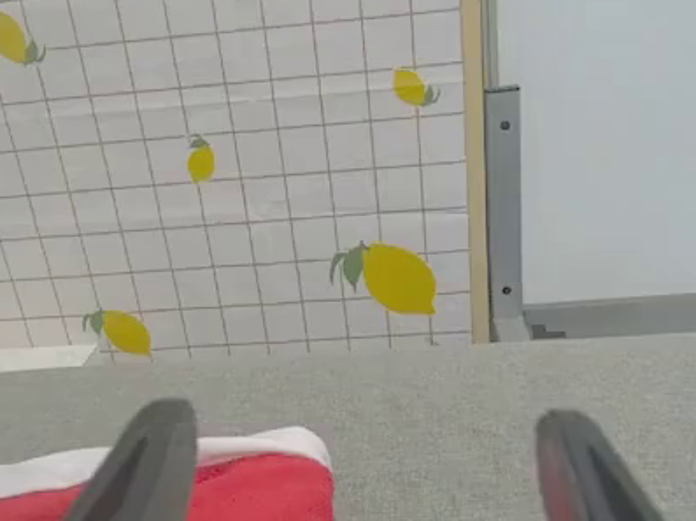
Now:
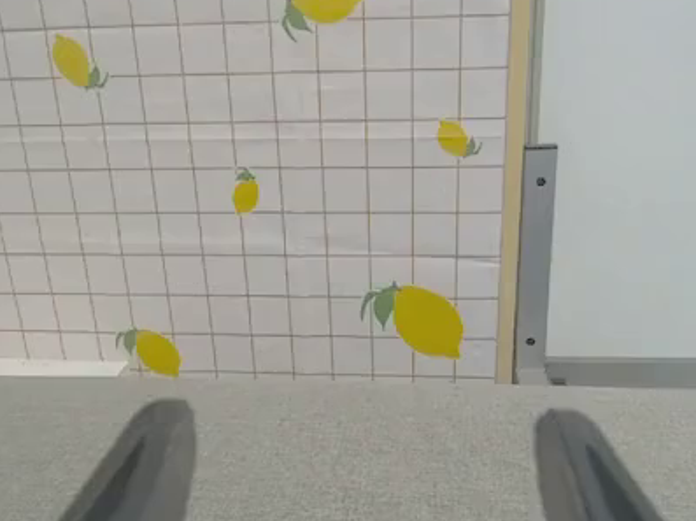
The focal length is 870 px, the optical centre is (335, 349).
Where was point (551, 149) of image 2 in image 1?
[513, 91]
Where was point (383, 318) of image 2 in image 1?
[353, 279]
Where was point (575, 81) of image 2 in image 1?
[532, 18]
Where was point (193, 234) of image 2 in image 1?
[151, 207]
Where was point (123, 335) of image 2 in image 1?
[90, 318]
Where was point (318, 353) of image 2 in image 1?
[290, 319]
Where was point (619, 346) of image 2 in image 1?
[596, 287]
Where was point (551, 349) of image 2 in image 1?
[527, 297]
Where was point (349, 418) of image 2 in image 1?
[311, 394]
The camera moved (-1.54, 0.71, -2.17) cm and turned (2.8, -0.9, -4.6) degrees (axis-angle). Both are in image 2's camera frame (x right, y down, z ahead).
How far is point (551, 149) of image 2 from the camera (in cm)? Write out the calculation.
In image 1: (513, 91)
Lens distortion: small
Without the rotation = (513, 91) rotated by (-2.8, 0.9, 4.6) degrees = (543, 151)
Disparity in x = 543 - 551 = -8 px, too small to triangulate
Estimated depth: about 98.1 cm
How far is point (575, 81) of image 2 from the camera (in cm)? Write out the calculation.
In image 1: (532, 18)
Lens distortion: small
Without the rotation = (532, 18) rotated by (-2.8, 0.9, 4.6) degrees = (567, 82)
Disparity in x = 567 - 575 = -8 px, too small to triangulate
Estimated depth: about 98.0 cm
